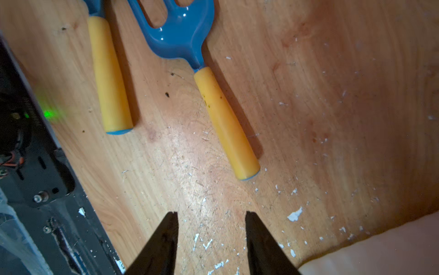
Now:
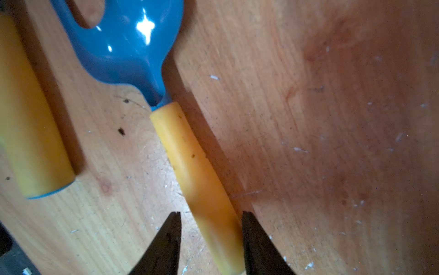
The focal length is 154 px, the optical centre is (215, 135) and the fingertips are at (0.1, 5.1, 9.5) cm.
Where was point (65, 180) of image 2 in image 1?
[128, 125]
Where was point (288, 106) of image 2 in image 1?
[274, 75]
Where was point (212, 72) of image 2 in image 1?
[227, 55]
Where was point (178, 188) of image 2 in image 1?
[202, 133]
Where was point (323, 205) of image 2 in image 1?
[300, 143]
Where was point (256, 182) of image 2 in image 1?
[255, 127]
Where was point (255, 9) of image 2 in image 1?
[253, 18]
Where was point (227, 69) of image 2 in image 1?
[236, 52]
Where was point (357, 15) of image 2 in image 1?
[311, 20]
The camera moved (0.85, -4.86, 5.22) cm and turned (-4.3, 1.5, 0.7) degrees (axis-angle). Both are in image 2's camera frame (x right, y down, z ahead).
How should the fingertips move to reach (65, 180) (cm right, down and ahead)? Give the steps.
Same point in image 1: (128, 125)
Lens distortion: small
With the camera's turn undone = (128, 125) rotated by (4.3, -1.5, -0.7) degrees = (122, 114)
Disparity in y = 114 - 180 = -66 px
Pixels from centre = 114 - 135 = -21 px
Depth = (focal length × move down - pixels from centre × move ahead) / disparity = (154 × (-4.86) - (-21) × 5.22) / (-66) = (-748.44 - (-109.62)) / (-66) = -638.82 / (-66) = 9.7 cm
Right of the camera ≈ -9.5 cm
Down from the camera ≈ 2.7 cm
Offset = (right, down, depth) - fingertips = (-9.5, 2.7, 9.7) - (0.1, 5.1, 9.5) = (-9.6, -2.4, 0.2) cm
Would closing now pinch that exact spot? no
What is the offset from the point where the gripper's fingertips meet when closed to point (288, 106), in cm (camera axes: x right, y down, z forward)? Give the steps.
Same point in image 1: (274, 75)
Lens distortion: small, but non-square pixels can throw off triangulation
Depth ≈ 9.0 cm
Right of the camera = (x - centre x) × depth / focal length = (288 - 215) × 9.0 / 154 = 4.3 cm
Down from the camera = (y - centre y) × depth / focal length = (106 - 135) × 9.0 / 154 = -1.7 cm
Offset = (right, down, depth) - fingertips = (4.3, -1.7, 9.0) - (0.1, 5.1, 9.5) = (4.2, -6.8, -0.5) cm
Would closing now pinch that exact spot? no
